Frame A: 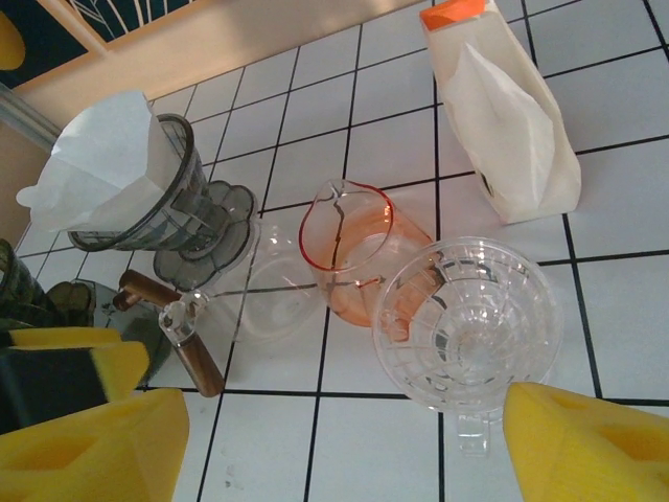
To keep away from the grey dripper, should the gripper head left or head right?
right
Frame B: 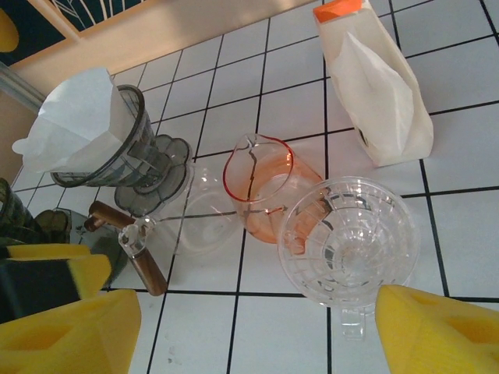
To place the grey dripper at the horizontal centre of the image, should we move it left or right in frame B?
right
